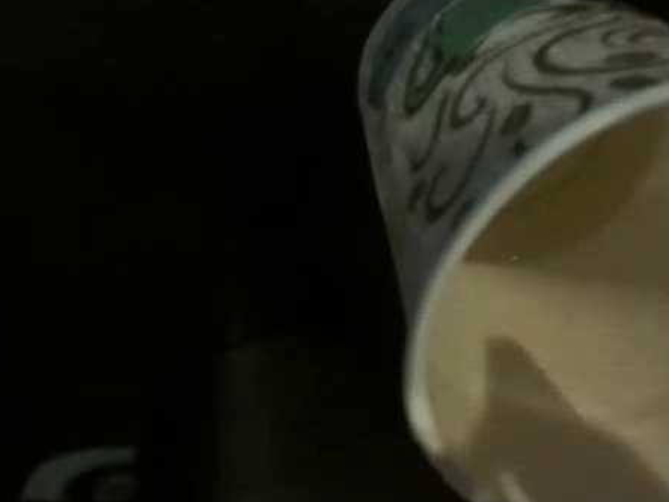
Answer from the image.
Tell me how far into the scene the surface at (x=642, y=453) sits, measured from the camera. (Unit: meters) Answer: 0.192 m
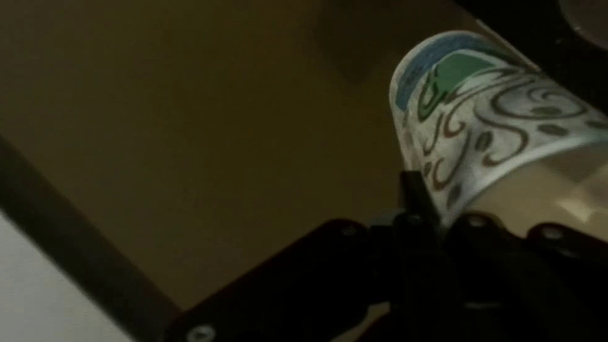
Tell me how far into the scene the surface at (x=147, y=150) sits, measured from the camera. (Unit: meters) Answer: 0.440 m
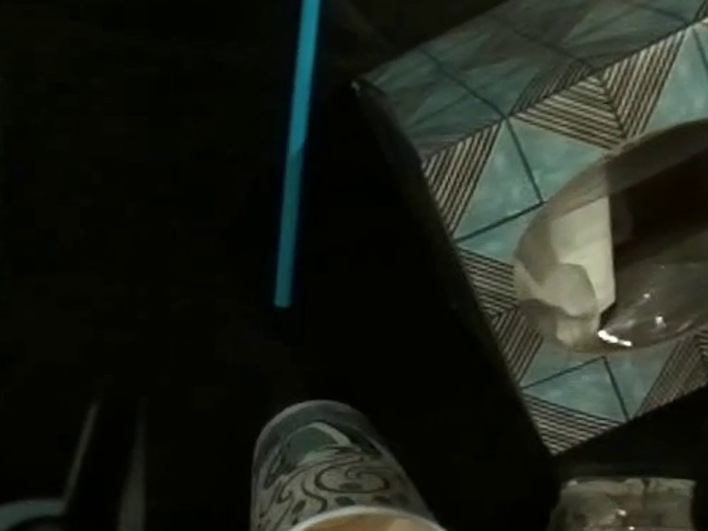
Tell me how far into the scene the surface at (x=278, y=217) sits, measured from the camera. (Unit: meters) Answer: 0.436 m
